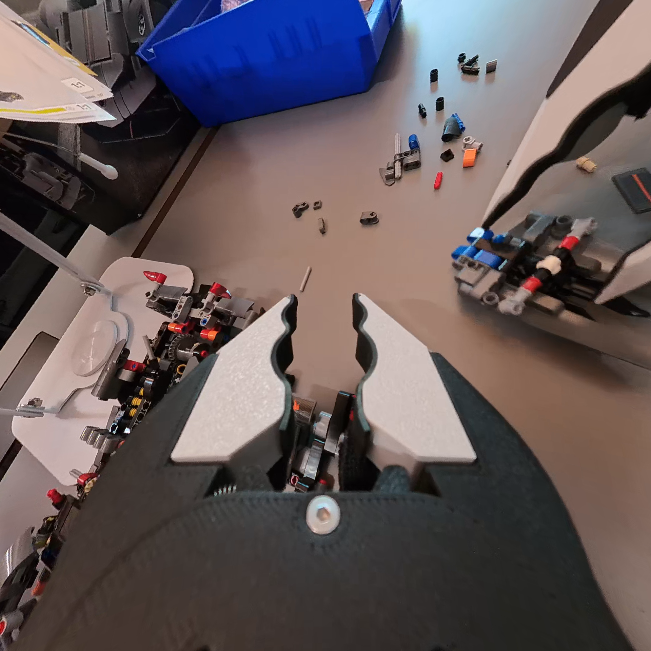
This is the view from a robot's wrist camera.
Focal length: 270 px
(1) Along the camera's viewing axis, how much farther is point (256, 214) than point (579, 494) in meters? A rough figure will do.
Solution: 0.17 m
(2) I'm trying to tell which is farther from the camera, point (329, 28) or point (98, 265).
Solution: point (98, 265)
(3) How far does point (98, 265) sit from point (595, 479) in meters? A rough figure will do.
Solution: 0.53 m
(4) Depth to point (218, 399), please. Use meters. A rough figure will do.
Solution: 0.08 m
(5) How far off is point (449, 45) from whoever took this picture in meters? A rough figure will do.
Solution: 0.29 m
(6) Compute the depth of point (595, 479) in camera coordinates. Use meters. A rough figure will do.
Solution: 0.13 m
